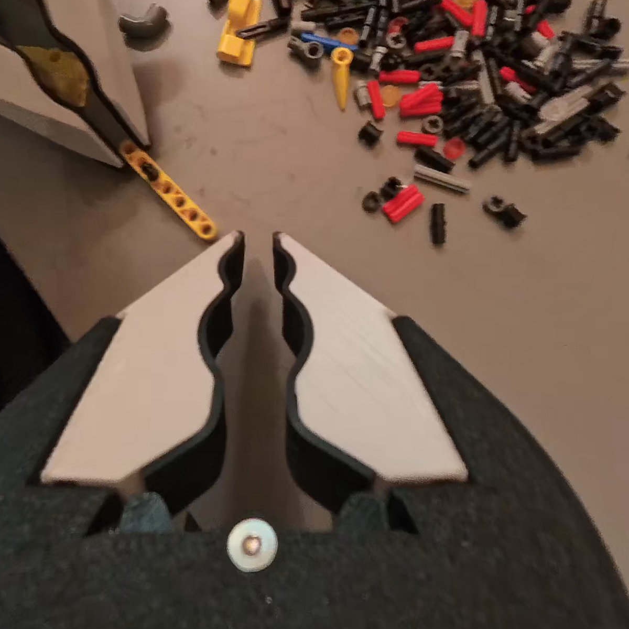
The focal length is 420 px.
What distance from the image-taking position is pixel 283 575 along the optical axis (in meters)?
0.05

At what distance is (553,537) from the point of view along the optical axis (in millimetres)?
64

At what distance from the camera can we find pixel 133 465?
0.06 meters

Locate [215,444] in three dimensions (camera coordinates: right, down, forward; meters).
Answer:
(-0.018, 0.022, 0.072)

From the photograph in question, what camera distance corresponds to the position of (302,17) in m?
0.17

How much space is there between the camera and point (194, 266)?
0.361ft

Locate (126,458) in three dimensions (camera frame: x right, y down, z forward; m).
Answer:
(-0.030, 0.022, 0.065)

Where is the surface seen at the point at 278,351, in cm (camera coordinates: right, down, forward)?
(-1.7, 1.4, 17.4)

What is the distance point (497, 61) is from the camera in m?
0.18

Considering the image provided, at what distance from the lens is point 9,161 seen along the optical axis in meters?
0.17

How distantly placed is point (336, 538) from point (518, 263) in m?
0.15

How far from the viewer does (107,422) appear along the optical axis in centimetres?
7.0

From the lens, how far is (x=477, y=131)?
0.571ft
